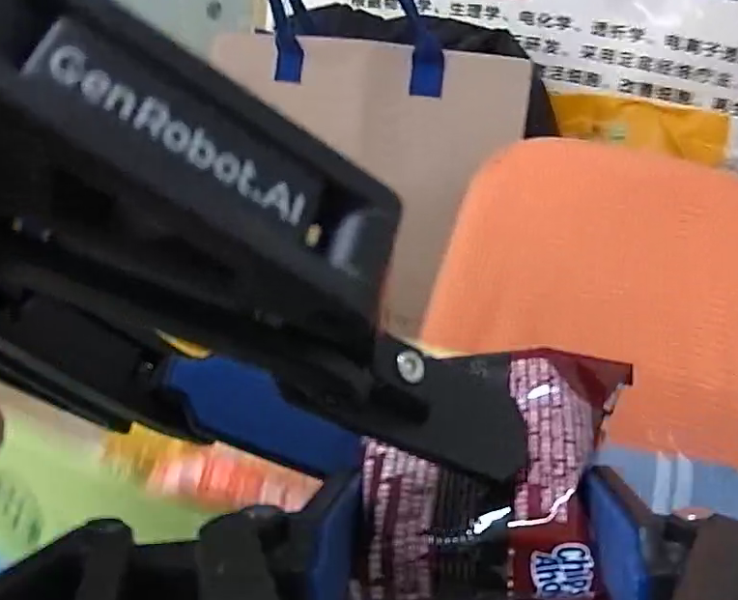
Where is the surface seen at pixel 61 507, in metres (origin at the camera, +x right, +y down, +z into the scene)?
(-0.128, 0.083, 0.267)

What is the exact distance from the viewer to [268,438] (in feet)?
0.538

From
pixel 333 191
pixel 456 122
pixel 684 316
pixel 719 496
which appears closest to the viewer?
pixel 333 191

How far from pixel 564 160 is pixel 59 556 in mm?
680

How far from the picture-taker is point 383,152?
85.7 cm

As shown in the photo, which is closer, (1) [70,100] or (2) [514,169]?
(1) [70,100]

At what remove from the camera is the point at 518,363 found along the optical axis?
144 mm

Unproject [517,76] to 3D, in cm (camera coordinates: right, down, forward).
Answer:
(16.7, -26.1, 79.5)

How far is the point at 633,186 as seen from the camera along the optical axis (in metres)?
0.671

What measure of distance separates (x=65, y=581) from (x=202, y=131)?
5.8 centimetres

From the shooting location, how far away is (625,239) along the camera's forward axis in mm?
670

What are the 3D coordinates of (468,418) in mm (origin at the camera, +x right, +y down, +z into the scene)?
(17, 21, 124)

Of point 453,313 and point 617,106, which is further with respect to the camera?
point 617,106

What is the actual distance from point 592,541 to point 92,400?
4.10 inches

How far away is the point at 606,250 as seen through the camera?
676 millimetres

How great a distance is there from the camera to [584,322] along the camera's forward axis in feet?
2.235

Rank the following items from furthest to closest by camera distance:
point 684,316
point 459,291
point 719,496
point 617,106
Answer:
point 617,106, point 459,291, point 684,316, point 719,496

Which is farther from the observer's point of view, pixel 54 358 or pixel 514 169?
pixel 514 169

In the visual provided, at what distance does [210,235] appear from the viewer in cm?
8.0

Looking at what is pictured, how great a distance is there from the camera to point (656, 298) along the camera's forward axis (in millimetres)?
657

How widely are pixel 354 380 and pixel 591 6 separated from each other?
97.2 centimetres

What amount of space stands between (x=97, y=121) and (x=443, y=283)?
669mm

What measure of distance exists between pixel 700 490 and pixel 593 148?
41.0 cm
